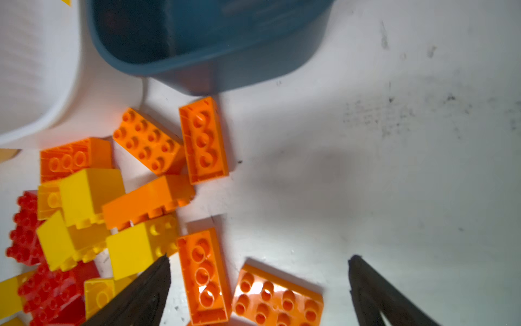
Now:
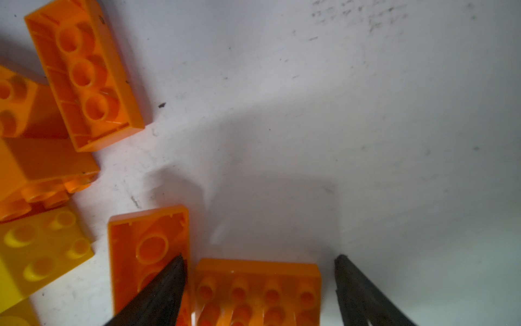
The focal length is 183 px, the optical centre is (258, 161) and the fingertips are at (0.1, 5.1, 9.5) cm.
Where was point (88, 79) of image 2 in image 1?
[204, 143]
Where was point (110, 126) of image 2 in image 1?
[209, 171]
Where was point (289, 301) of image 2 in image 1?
[298, 312]
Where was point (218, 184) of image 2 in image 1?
[267, 216]
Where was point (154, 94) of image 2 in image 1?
[236, 155]
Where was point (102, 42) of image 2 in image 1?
[216, 123]
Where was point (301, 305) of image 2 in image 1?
[305, 319]
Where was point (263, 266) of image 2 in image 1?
[285, 283]
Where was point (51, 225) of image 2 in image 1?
[166, 225]
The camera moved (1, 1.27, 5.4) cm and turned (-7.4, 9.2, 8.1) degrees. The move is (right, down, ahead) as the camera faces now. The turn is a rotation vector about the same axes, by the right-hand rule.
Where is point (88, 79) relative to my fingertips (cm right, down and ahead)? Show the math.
Same point in image 1: (204, 143)
Lens distortion: small
Without the rotation = (204, 143) rotated by (7.4, -9.2, -8.1) degrees = (165, 127)
Parallax in x = 165 - 88 = 77 px
Pixels from centre = 165 - 258 = -93 px
Depth = (focal length * move right - pixels from centre * move ahead) / parallax = (183 * 1 - (-93) * 5.4) / 77 = (183 - (-502.2)) / 77 = 685.2 / 77 = 8.9 cm
Right of the camera ≈ -8.4 cm
Down from the camera ≈ -3.7 cm
From the fingertips = (right, down, depth) - fingertips = (-8.4, -3.7, 8.9) - (0.1, 5.1, 9.5) = (-8.5, -8.8, -0.6) cm
Between the fingers? no
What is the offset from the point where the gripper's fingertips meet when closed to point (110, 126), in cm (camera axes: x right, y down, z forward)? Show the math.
Same point in image 1: (209, 171)
Lens distortion: small
Without the rotation = (209, 171) rotated by (7.4, -9.2, -8.1) degrees = (176, 157)
Parallax in x = 176 - 110 = 66 px
Pixels from centre = 176 - 258 = -82 px
Depth = (focal length * move right - pixels from centre * move ahead) / parallax = (183 * 1 - (-82) * 5.4) / 66 = (183 - (-442.8)) / 66 = 625.8 / 66 = 9.5 cm
Right of the camera ≈ -7.8 cm
Down from the camera ≈ -1.7 cm
From the fingertips = (right, down, depth) - fingertips = (-7.8, -1.7, 9.5) - (0.1, 5.1, 9.5) = (-7.9, -6.8, 0.0) cm
Between the fingers? no
